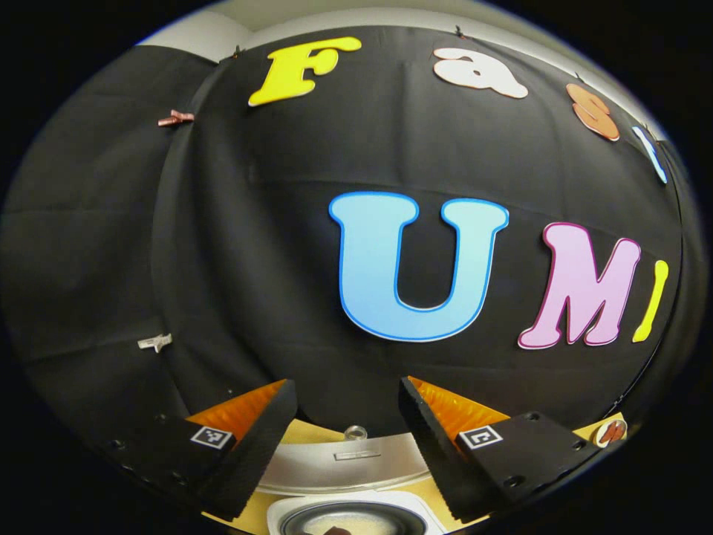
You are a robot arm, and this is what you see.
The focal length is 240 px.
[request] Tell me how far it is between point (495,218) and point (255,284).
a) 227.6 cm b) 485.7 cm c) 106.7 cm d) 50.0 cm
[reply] d) 50.0 cm
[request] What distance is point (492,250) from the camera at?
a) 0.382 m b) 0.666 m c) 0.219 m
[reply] a) 0.382 m
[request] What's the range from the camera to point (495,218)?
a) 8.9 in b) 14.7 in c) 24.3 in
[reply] b) 14.7 in
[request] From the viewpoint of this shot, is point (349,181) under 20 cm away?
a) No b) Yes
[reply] a) No
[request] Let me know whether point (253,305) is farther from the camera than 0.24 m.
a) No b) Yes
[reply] b) Yes
